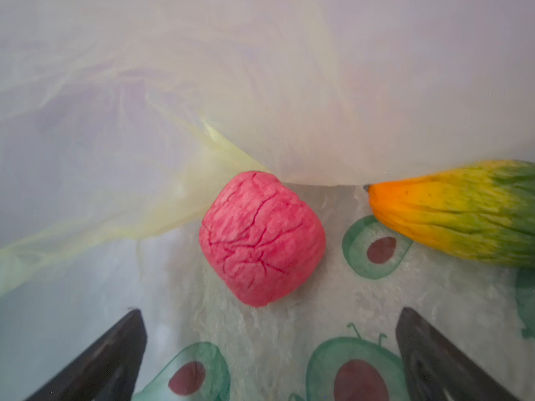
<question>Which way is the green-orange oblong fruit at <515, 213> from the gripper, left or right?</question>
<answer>right</answer>
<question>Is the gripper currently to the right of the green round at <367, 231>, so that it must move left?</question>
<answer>no</answer>
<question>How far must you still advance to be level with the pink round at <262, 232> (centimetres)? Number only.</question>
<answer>3.6</answer>
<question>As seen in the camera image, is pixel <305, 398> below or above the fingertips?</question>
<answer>below</answer>
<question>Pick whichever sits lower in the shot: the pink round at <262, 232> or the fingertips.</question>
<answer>the fingertips</answer>
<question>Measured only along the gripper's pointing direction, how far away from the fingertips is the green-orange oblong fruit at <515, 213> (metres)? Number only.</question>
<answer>0.031</answer>
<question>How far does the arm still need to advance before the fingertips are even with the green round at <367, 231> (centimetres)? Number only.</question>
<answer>7.1</answer>
